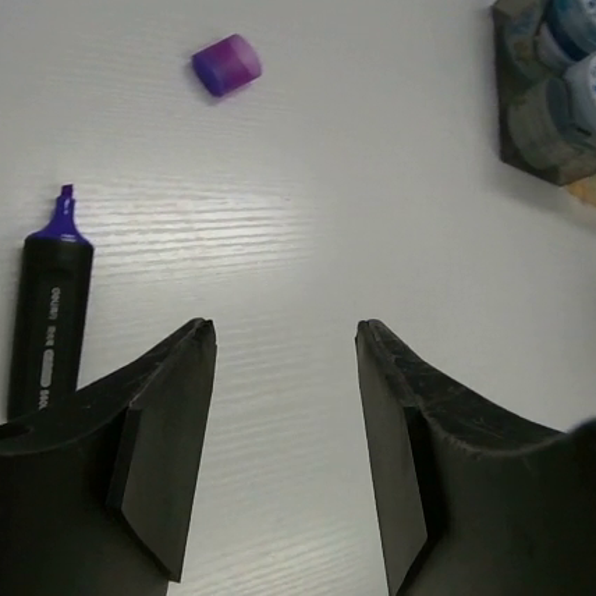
- Quick check: fingertips to the marker at column 56, row 261, along the approach axis, how far? Answer in centimetres. Just the number.
= 5.8
- Measure the sideways offset of the marker at column 56, row 261 from the jaws. Answer in centimetres.
= left by 9.4
- Tell me which way, left or right, the TCP should go for the purple cap at column 226, row 66.
= left
